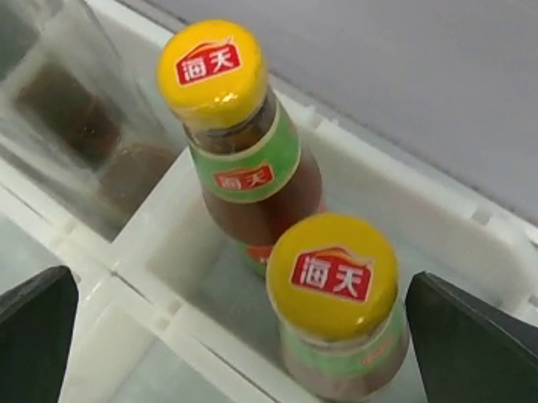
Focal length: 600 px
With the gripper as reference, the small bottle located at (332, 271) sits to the right.
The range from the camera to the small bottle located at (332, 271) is 0.146 m.
